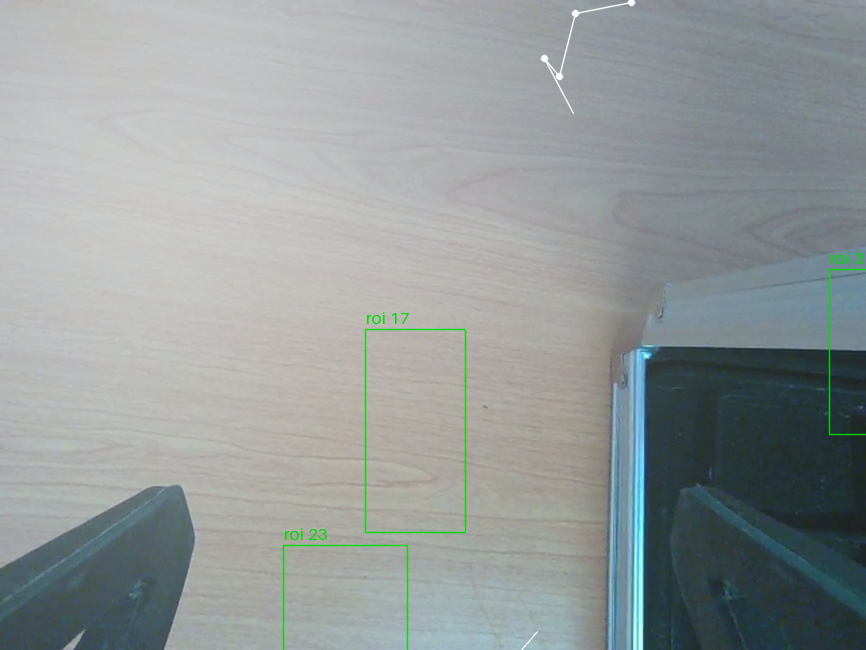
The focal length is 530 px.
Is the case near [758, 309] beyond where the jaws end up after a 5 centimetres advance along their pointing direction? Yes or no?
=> Yes
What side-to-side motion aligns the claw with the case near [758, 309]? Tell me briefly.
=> Around 12.2 centimetres right.
